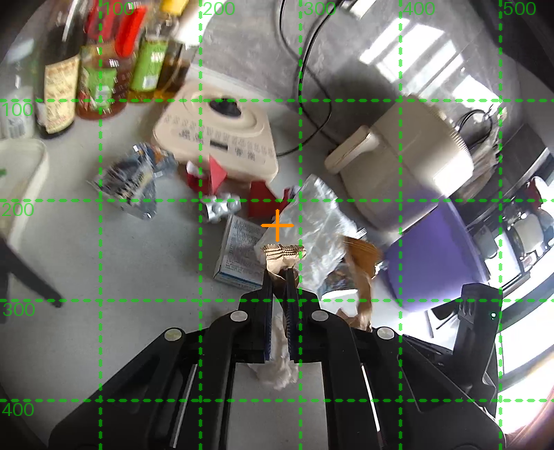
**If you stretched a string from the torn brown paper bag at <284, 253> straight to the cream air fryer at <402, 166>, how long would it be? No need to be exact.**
30 centimeters

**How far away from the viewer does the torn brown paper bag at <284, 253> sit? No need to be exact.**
14 centimeters

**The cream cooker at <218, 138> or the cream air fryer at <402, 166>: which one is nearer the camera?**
the cream cooker

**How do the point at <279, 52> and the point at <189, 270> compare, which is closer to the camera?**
the point at <189, 270>

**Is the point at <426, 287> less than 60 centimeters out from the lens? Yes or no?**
yes

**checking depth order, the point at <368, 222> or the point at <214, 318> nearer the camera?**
the point at <214, 318>

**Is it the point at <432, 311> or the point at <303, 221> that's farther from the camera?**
the point at <432, 311>

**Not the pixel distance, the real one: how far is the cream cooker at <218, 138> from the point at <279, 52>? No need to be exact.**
23 centimeters

